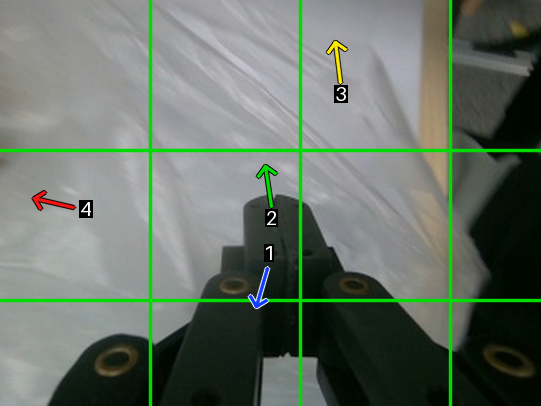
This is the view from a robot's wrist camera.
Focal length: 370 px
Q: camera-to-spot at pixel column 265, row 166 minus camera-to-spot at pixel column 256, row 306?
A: about 14.8 centimeters
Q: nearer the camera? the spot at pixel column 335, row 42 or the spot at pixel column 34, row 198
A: the spot at pixel column 34, row 198
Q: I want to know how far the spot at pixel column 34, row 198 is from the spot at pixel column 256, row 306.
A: about 19.4 centimeters
